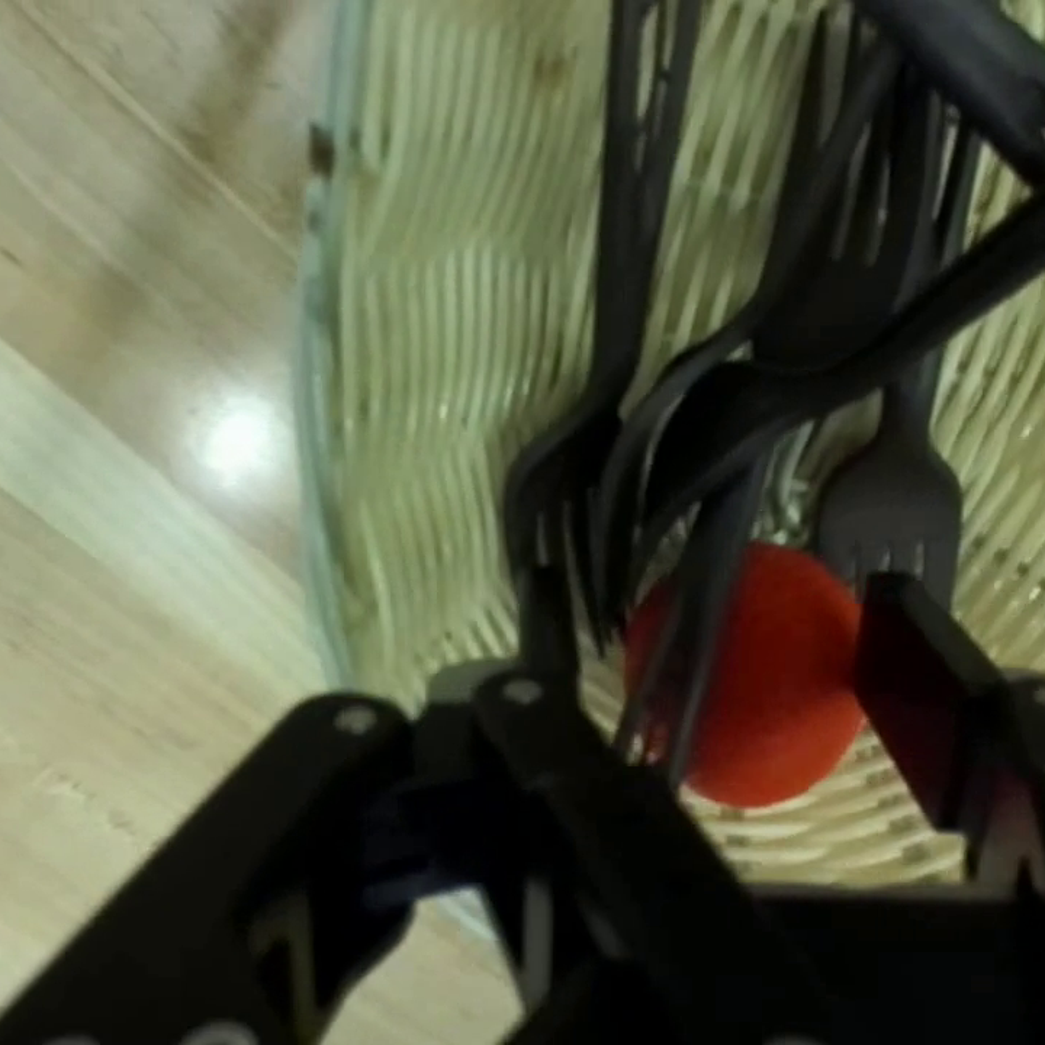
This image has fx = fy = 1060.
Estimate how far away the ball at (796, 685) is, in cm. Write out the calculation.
Real size ≈ 2.2 cm
Edges: (716, 665), (856, 701)
Size in the image = √((856 − 716)² + (701 − 665)²) = 145 px
Depth = focal length × real size ÷ size in the image = 1060 × 2.2 ÷ 145 = 16.1 cm
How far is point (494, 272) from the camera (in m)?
0.19
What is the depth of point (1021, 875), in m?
0.10
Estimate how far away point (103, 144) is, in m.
0.19
